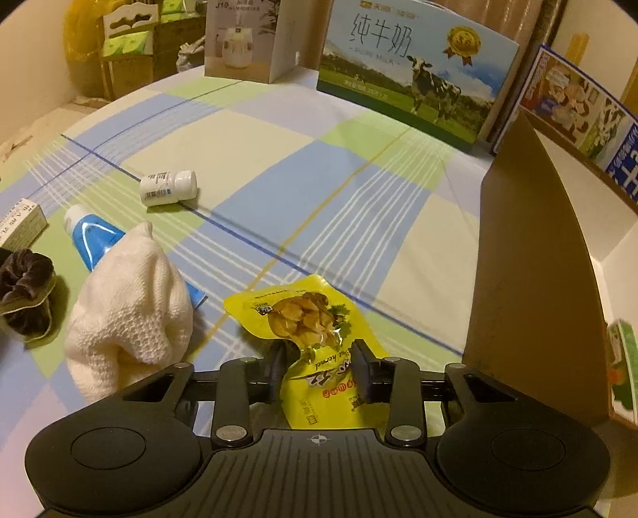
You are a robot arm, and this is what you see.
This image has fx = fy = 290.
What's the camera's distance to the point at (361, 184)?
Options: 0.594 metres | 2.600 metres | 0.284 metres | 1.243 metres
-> 0.284 metres
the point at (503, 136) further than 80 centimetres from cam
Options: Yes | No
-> No
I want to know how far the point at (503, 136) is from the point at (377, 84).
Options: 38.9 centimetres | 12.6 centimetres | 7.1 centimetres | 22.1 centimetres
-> 22.1 centimetres
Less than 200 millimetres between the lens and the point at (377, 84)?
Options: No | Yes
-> No
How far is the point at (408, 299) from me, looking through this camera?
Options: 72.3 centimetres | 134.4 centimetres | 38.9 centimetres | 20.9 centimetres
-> 20.9 centimetres
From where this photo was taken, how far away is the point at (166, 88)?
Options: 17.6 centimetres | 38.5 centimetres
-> 38.5 centimetres
